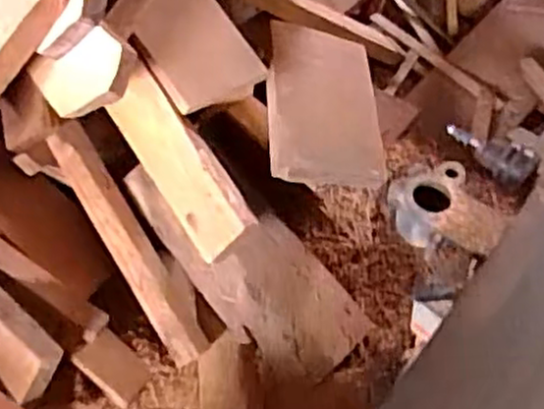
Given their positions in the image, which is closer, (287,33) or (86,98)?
(86,98)

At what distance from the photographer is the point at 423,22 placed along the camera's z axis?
1926 millimetres

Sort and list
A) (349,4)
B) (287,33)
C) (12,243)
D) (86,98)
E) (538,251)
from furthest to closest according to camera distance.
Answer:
(349,4), (287,33), (12,243), (86,98), (538,251)

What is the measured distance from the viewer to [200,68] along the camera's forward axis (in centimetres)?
125.9

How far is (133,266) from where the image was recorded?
129.6 centimetres

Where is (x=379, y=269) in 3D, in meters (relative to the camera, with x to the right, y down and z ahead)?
(0.214, 0.129, 1.460)

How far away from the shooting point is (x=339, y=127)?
1.373m

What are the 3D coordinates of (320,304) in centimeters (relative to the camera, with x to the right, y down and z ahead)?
(8.8, 18.0, 133.6)

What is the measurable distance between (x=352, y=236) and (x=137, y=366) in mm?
470

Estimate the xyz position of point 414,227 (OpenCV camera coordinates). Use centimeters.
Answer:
(20.3, 3.3, 104.2)

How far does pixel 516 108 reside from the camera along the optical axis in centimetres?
173.1

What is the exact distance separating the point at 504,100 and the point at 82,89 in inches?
41.13

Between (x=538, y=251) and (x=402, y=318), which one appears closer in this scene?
(x=538, y=251)

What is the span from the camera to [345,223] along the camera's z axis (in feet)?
4.698

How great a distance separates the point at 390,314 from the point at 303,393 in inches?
8.99

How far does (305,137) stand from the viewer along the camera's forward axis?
132.6cm

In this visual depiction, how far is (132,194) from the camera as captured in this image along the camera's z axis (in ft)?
4.359

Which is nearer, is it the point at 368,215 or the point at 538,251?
the point at 538,251

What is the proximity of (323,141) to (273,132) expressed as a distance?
94 mm

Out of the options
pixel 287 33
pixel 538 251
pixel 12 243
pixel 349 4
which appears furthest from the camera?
pixel 349 4

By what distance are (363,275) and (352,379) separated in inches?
8.24

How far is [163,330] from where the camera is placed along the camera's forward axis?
1.280 m

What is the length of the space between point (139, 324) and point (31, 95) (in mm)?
443
